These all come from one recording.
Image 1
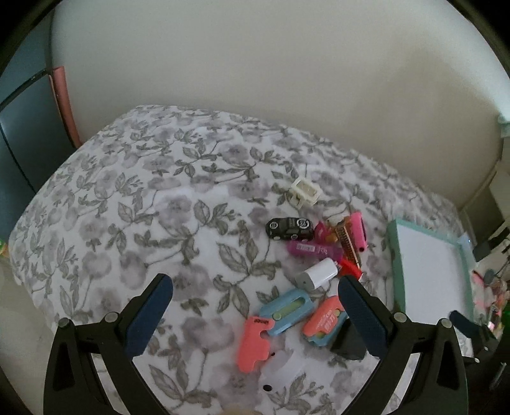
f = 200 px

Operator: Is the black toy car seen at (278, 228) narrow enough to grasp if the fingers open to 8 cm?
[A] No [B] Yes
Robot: B
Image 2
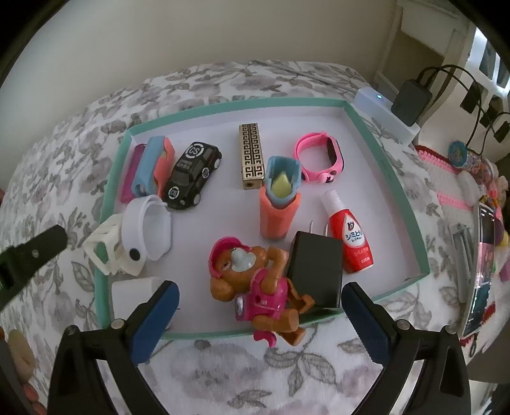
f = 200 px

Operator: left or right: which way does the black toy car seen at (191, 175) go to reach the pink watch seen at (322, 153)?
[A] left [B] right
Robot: B
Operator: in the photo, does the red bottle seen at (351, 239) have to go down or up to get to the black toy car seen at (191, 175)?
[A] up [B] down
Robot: A
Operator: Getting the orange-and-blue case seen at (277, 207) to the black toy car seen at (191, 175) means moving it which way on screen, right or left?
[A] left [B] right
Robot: A
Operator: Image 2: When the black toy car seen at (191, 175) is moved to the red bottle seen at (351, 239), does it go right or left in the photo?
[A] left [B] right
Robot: B
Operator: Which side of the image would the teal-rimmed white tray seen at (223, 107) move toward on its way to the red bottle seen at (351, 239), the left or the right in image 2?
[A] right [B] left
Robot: A
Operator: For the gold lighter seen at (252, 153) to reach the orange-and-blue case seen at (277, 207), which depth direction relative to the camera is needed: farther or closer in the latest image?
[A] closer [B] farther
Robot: A
